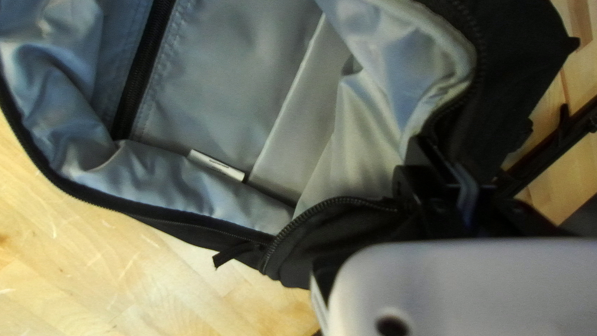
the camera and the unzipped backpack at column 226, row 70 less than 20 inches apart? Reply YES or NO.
YES
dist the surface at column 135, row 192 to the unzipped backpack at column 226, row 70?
approximately 4.3 inches
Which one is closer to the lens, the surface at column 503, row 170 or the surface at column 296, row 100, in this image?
the surface at column 296, row 100
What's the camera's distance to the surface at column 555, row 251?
approximately 3.5 inches
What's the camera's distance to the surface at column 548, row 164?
approximately 17.5 inches
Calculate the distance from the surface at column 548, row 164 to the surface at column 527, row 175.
approximately 1.2 inches
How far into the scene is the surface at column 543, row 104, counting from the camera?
approximately 17.1 inches
